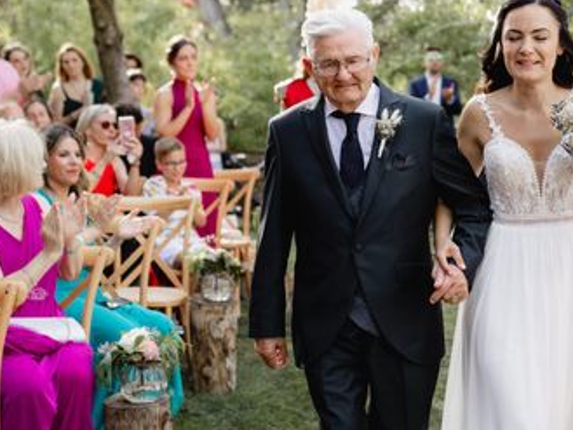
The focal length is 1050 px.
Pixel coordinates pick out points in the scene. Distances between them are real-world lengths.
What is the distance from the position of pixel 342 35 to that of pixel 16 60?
715cm

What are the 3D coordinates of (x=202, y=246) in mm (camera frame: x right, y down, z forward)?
(-559, 210, 7127)

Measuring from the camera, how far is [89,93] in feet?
32.6

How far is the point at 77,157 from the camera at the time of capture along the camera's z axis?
215 inches

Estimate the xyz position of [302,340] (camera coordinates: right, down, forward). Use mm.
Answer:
(55, 433, 3643)

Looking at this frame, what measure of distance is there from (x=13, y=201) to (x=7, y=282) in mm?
842

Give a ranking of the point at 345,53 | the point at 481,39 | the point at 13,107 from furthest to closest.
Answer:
the point at 481,39
the point at 13,107
the point at 345,53

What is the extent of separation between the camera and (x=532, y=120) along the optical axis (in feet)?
12.7

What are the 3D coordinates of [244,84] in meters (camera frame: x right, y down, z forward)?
(-0.71, -2.24, 18.11)

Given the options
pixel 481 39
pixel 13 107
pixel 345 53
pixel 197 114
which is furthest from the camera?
pixel 481 39

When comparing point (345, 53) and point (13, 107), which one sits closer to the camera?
point (345, 53)

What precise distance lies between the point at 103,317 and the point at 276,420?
4.64 feet

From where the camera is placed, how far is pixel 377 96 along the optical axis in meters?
3.61

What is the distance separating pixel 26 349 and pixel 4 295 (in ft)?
1.94

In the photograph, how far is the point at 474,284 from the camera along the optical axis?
382 centimetres

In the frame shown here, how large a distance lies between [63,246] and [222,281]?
256 cm

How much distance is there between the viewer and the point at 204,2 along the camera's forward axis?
91.2 ft

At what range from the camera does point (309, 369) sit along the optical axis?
3647mm

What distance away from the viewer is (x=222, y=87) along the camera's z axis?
59.6ft

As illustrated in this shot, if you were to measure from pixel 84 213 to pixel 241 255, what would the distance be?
426 cm

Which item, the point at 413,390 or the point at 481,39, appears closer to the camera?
the point at 413,390

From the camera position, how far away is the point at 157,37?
22269mm

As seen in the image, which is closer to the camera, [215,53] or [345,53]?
[345,53]
